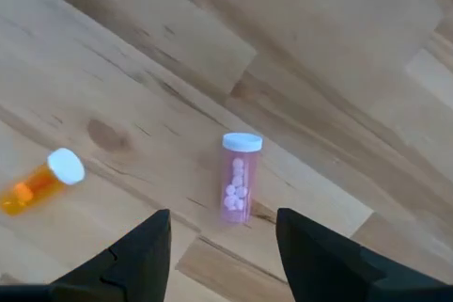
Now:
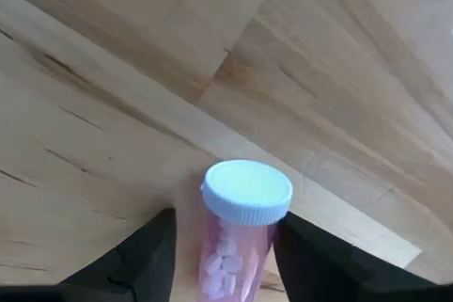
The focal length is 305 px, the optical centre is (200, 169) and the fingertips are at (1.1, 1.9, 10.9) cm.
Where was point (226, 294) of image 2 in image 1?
[237, 208]
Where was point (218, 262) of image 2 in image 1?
[233, 190]
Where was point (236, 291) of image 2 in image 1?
[242, 205]
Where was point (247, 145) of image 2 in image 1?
[245, 125]
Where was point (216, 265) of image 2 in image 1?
[232, 191]
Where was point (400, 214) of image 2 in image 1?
[349, 179]
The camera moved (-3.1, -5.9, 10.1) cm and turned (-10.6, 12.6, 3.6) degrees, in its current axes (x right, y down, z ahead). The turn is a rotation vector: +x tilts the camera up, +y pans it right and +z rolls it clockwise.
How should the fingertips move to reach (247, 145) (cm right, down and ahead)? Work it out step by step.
Same point in image 1: (245, 125)
Lens distortion: small
With the camera's turn undone = (245, 125) rotated by (10.6, -12.6, -3.6) degrees = (173, 65)
Disparity in y = 65 - 145 = -80 px
Pixels from centre = 65 - 169 = -104 px
Depth = (focal length * move down - pixels from centre * move ahead) / disparity = (305 * (-5.9) - (-104) * 10.1) / (-80) = (-1799.5 - (-1050.4)) / (-80) = -749.1 / (-80) = 9.4 cm
Right of the camera = (x - centre x) * depth / focal length = (247 - 200) * 9.4 / 305 = 1.4 cm
Down from the camera = (y - centre y) * depth / focal length = (145 - 169) * 9.4 / 305 = -0.7 cm
Offset = (right, down, depth) - fingertips = (1.4, -0.7, 9.4) - (1.1, 1.9, 10.9) = (0.3, -2.6, -1.5) cm
Between the fingers? no
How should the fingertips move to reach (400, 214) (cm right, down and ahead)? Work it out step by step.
Same point in image 1: (349, 179)
Lens distortion: small
With the camera's turn undone = (349, 179) rotated by (10.6, -12.6, -3.6) degrees = (273, 117)
Disparity in x = 273 - 400 = -127 px
Pixels from centre = 273 - 200 = 73 px
Depth = (focal length * move right - pixels from centre * move ahead) / disparity = (305 * (-3.1) - 73 * 10.1) / (-127) = (-945.5 - 737.3) / (-127) = -1682.8 / (-127) = 13.3 cm
Right of the camera: about 8.9 cm
Down from the camera: about 1.9 cm
Offset = (right, down, depth) - fingertips = (8.9, 1.9, 13.3) - (1.1, 1.9, 10.9) = (7.8, 0.0, 2.4) cm
Between the fingers? no
